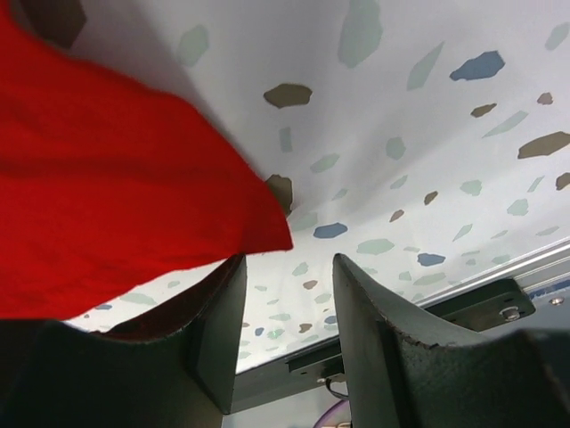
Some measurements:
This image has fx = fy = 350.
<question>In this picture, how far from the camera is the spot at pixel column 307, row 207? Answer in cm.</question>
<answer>14.7 centimetres.</answer>
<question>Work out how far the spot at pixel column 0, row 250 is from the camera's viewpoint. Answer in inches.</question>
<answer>5.4 inches.</answer>
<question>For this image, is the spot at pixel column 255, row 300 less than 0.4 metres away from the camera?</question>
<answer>Yes.</answer>
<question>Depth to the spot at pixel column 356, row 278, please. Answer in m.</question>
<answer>0.112 metres.</answer>
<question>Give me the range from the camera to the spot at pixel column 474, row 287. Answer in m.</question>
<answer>0.242 metres.</answer>
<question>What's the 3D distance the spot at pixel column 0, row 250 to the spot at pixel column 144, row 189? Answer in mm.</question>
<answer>70 millimetres.</answer>
